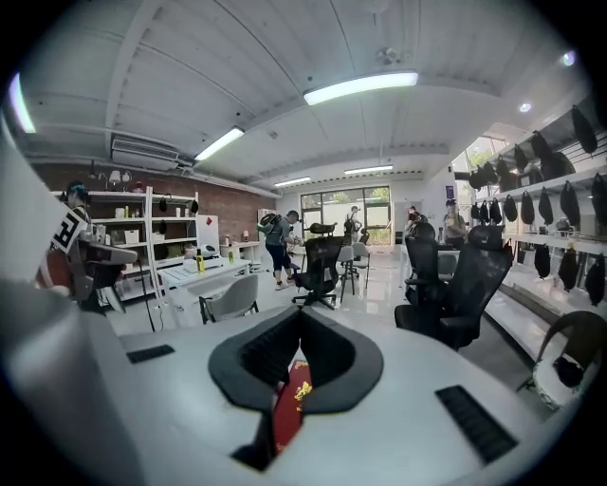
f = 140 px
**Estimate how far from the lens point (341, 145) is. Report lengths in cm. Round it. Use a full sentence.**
Along the camera's viewing axis, point (341, 145) is 272 cm out.

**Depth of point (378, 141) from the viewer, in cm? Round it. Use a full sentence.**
From where the picture was taken, point (378, 141) is about 245 cm away.

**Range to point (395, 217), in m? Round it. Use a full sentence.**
Relative to the camera, point (395, 217) sits at a depth of 3.90 m.

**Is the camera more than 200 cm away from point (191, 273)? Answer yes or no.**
no

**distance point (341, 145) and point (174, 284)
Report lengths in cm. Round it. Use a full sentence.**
The straight-line distance between point (341, 145) and point (174, 284) is 350 cm.

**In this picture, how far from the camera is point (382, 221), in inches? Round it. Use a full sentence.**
The estimated depth of point (382, 221) from the camera is 161 in.

